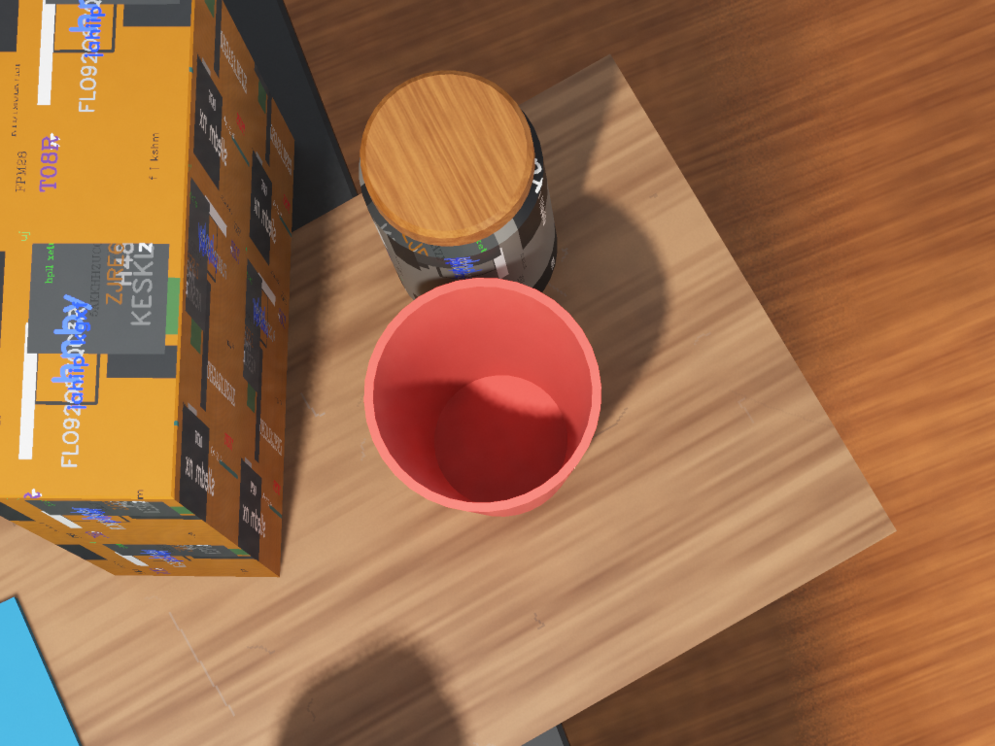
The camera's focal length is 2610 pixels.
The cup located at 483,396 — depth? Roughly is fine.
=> around 0.96 m
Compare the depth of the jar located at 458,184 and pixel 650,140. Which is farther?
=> pixel 650,140
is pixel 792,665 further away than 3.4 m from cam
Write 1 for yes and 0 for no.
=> 0
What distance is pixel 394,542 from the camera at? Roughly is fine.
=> around 0.96 m
